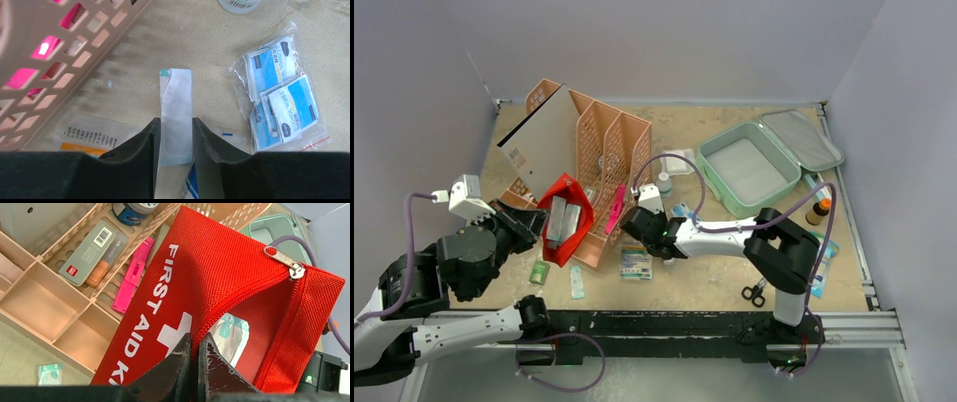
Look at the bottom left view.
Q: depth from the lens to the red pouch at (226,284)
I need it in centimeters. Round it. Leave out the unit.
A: 14
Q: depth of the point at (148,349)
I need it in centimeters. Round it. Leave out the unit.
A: 17
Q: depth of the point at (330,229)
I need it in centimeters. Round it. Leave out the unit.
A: 95
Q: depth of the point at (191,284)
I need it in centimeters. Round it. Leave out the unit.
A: 15
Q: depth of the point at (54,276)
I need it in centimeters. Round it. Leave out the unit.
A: 36
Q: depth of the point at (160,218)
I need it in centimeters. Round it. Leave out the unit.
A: 43
